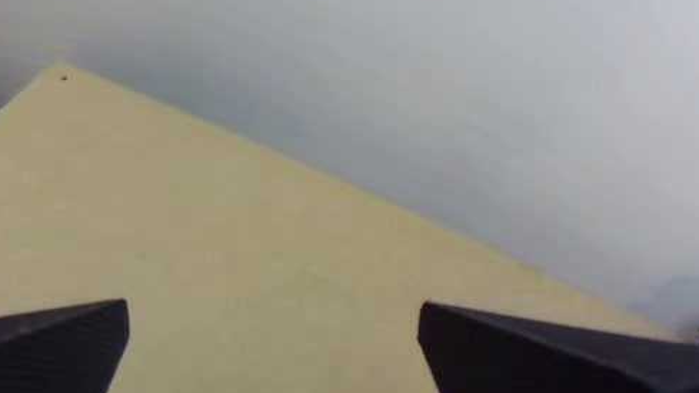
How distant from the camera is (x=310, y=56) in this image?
20.51 inches

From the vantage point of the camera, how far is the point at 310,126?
1.885 ft

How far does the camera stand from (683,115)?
0.545 m

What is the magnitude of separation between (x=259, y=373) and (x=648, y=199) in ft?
1.969

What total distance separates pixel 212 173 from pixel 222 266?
4.21 inches

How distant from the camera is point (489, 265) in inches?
21.78

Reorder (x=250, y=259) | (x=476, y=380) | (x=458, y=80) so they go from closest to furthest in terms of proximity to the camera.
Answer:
(x=476, y=380) < (x=250, y=259) < (x=458, y=80)

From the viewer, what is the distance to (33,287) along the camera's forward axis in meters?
0.274

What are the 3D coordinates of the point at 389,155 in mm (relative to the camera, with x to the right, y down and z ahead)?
(49, -50, 598)

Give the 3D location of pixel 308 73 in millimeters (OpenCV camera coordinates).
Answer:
(-44, -136, 534)

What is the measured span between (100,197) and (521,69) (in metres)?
0.453

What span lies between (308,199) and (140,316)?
21.7cm

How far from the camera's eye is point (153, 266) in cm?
33.9

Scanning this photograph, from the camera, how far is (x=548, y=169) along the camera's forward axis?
60.6 centimetres

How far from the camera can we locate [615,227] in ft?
2.167

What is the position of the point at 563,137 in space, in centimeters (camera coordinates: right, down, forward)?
(27.2, -7.1, 57.8)

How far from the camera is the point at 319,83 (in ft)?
1.777

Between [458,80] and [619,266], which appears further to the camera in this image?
[619,266]

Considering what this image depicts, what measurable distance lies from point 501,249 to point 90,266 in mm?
546

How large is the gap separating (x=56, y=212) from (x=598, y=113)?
59.1cm

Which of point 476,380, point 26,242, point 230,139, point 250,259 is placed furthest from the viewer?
point 230,139

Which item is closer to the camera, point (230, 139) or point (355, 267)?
point (355, 267)

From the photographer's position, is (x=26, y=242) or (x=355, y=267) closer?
(x=26, y=242)
